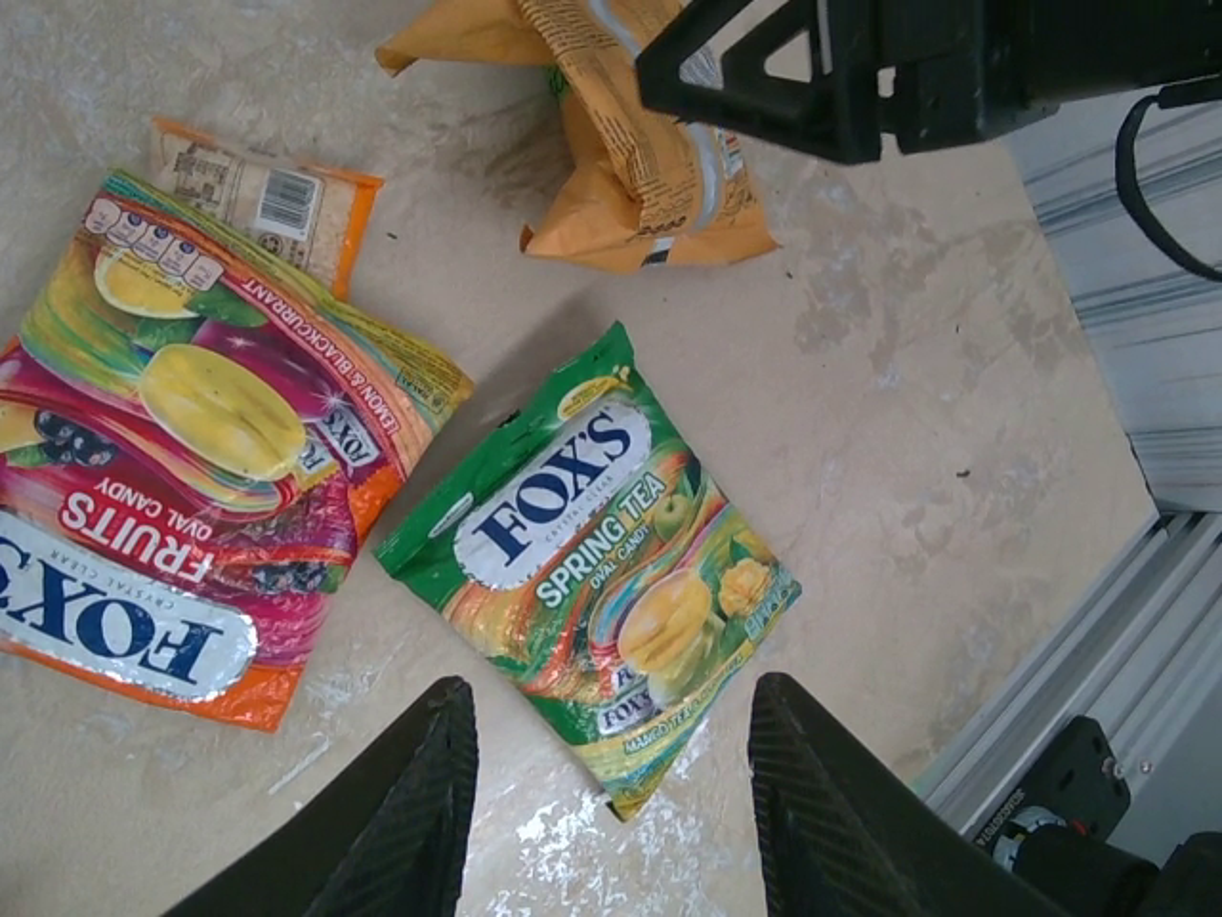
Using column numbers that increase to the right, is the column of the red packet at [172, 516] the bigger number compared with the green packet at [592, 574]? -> no
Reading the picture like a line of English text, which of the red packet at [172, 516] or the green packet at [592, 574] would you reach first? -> the red packet
